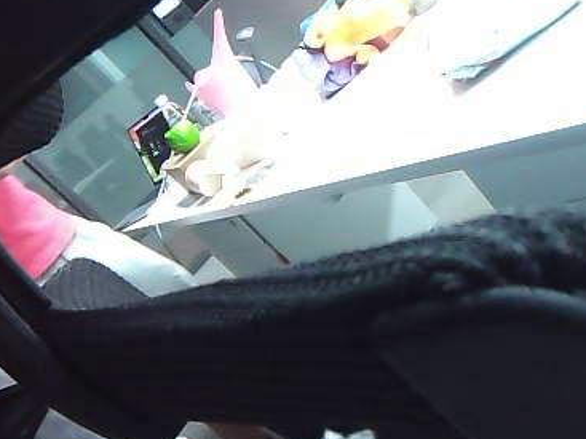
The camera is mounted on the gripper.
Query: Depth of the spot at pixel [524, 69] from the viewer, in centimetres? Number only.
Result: 83.1
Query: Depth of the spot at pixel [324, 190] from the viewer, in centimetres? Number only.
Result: 109.8
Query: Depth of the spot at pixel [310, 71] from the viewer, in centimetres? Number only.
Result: 164.8
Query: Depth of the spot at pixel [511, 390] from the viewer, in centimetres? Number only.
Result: 9.9
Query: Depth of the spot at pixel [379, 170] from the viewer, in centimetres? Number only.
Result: 94.1
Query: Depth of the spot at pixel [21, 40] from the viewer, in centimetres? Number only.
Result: 17.5
